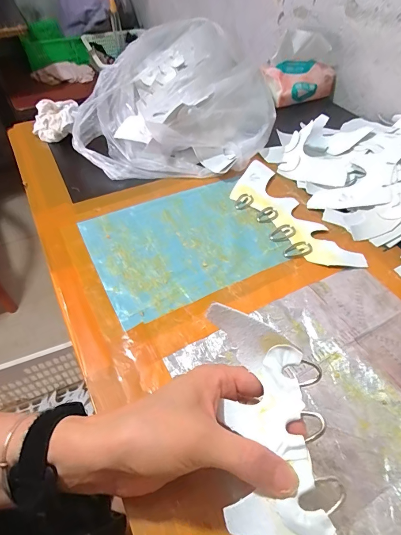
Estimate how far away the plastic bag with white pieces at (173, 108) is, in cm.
52.1
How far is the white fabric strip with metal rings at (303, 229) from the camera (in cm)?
43.0
